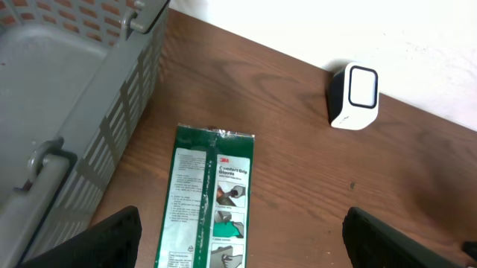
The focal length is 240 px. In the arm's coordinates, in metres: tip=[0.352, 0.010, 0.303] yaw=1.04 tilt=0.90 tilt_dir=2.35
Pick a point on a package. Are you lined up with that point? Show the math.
Package: at (203, 239)
Going straight down, the gripper lands at: (175, 232)
Gap right in the image ≈ 0.044 m
Gap up in the image ≈ -0.009 m
Image right, in the arm's axes = (cos(yaw), sin(yaw)) = (cos(1.04), sin(1.04)) = (0.506, 0.862)
Image up, in the arm's axes = (-sin(yaw), cos(yaw)) = (-0.862, 0.506)
Move = gap right × image right + gap up × image up = 0.044 × (0.506, 0.862) + (-0.009) × (-0.862, 0.506) = (0.030, 0.033) m
Goal = tip + move = (0.352, 0.010) + (0.030, 0.033) = (0.382, 0.043) m
Length of the move = √(0.030² + 0.033²) = 0.045 m
Lined up (within 0.02 m)? 0.045 ≥ 0.02, so no
